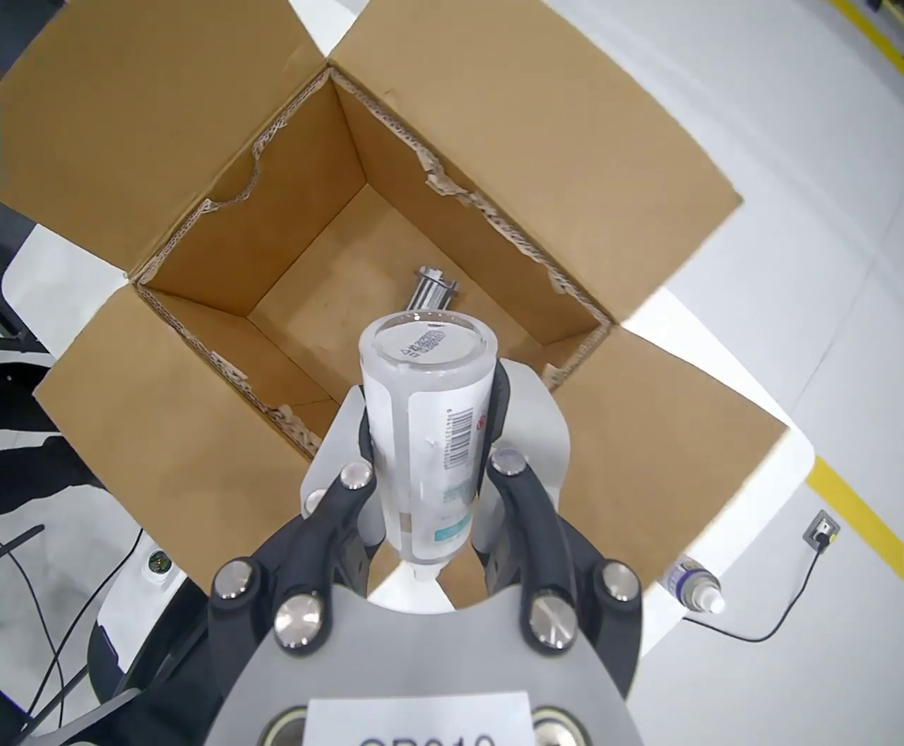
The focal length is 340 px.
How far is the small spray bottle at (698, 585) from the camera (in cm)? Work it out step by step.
True size ≈ 4.3 cm
Endpoints: (681, 604), (711, 572)
Apparent size = √((711 - 681)² + (604 - 572)²) = 44 px
Depth = focal length × true size / apparent size = 340 × 4.3 / 44 = 33.2 cm
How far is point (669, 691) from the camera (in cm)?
97.0
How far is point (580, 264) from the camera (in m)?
0.248
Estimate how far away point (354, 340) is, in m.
0.402
